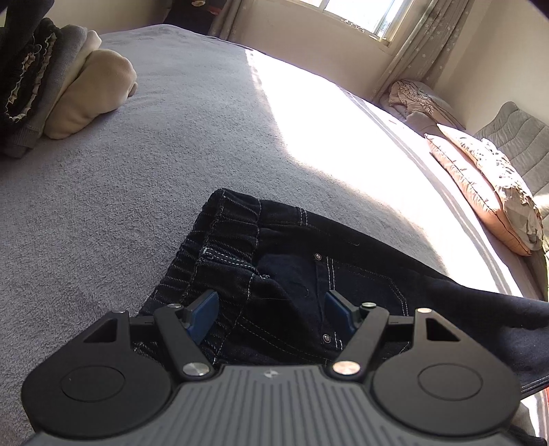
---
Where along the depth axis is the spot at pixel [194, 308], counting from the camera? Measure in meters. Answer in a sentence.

The spot at pixel [194, 308] sits 0.106 m from the camera.

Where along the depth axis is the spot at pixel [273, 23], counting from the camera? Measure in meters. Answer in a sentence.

In camera coordinates, the spot at pixel [273, 23] has a depth of 1.672 m.

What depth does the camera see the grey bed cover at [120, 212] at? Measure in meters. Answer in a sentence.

The grey bed cover at [120, 212] appears at a camera distance of 0.201 m.

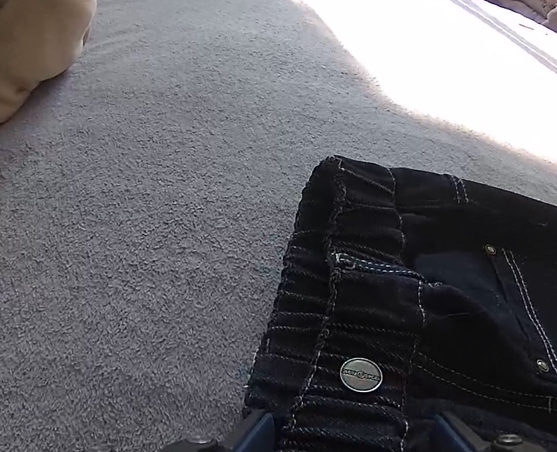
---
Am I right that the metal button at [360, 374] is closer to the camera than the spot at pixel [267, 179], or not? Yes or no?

Yes.

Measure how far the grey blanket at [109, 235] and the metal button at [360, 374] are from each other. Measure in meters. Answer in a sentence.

A string stretched from the grey blanket at [109, 235] to the metal button at [360, 374] would measure 0.142 m.

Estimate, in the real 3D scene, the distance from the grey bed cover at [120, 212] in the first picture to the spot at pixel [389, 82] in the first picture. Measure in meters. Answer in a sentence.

A string stretched from the grey bed cover at [120, 212] in the first picture to the spot at pixel [389, 82] in the first picture would measure 2.405 m.

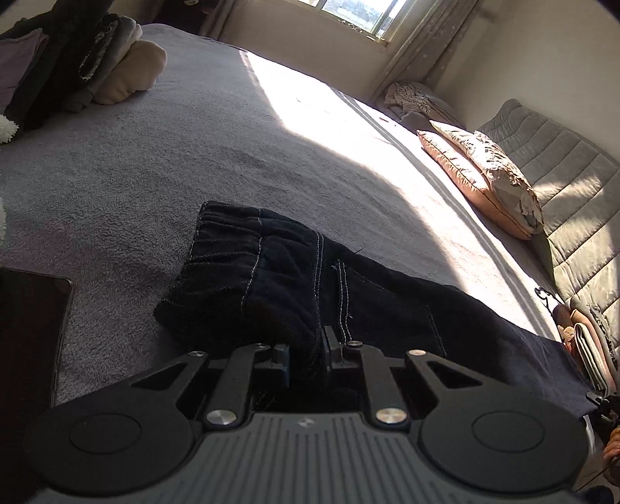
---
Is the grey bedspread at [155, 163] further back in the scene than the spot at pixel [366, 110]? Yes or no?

No.

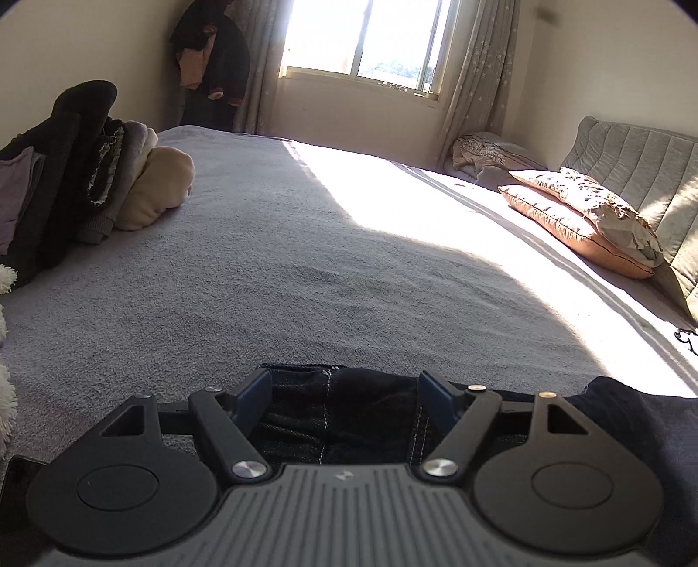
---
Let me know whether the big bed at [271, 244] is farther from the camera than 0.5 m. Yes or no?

No.

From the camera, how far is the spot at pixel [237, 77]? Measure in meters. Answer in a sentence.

Relative to the camera, the spot at pixel [237, 77] sits at a depth of 1.826 m.

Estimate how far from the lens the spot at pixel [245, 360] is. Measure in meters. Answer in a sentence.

Relative to the camera, the spot at pixel [245, 360] sits at a depth of 0.228 m.

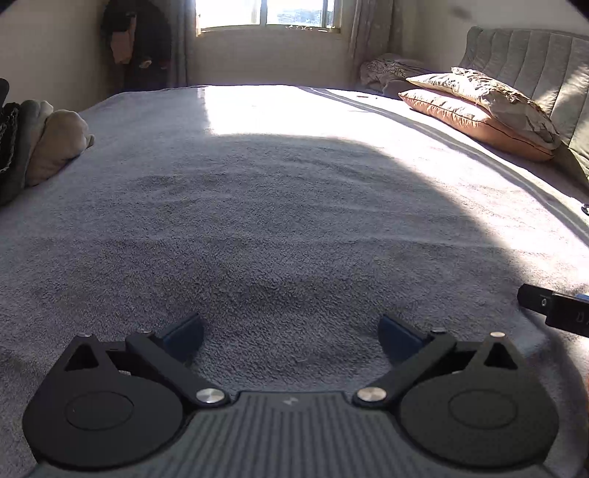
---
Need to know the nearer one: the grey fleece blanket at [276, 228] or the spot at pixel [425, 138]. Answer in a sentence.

Between the grey fleece blanket at [276, 228] and the spot at pixel [425, 138], the one that comes first in depth is the grey fleece blanket at [276, 228].

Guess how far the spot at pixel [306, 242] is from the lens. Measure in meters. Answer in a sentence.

From the viewpoint of this photo, the spot at pixel [306, 242] is 0.206 m away.

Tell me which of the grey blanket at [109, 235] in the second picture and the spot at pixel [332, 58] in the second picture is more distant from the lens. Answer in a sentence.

Comparing the grey blanket at [109, 235] in the second picture with the spot at pixel [332, 58] in the second picture, the object at greater depth is the spot at pixel [332, 58] in the second picture.

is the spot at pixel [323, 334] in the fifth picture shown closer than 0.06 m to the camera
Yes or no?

No.

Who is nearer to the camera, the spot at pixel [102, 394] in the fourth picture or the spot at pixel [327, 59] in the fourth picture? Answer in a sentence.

Between the spot at pixel [102, 394] in the fourth picture and the spot at pixel [327, 59] in the fourth picture, the one more in the foreground is the spot at pixel [102, 394] in the fourth picture.

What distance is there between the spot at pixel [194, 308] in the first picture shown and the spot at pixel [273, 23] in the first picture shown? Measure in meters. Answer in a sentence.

The direct distance between the spot at pixel [194, 308] in the first picture shown and the spot at pixel [273, 23] in the first picture shown works out to 2.427 m.

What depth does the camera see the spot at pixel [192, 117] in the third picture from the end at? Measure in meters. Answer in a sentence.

The spot at pixel [192, 117] in the third picture from the end sits 0.400 m from the camera.

